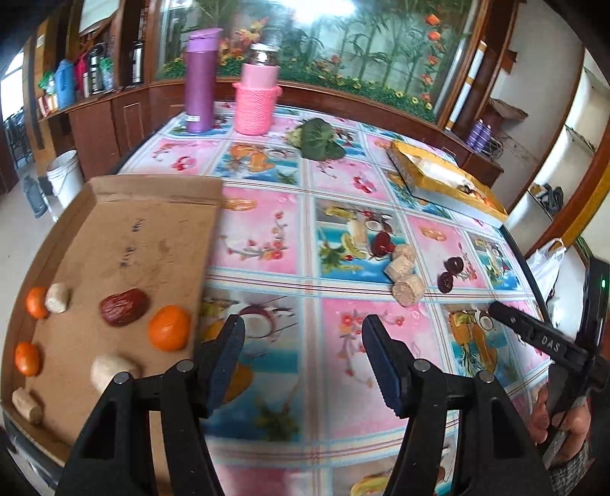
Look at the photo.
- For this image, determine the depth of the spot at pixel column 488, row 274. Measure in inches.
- Roughly 11.8 inches from the viewpoint.
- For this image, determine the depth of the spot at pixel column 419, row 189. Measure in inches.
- Roughly 14.4 inches from the viewpoint.
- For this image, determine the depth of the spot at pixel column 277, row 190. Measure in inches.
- Roughly 12.0 inches from the viewpoint.
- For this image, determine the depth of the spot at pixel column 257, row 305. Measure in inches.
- Roughly 7.8 inches from the viewpoint.
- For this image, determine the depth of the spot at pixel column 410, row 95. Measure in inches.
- Roughly 42.6 inches from the viewpoint.
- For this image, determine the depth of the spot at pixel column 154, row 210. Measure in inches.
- Roughly 9.3 inches from the viewpoint.
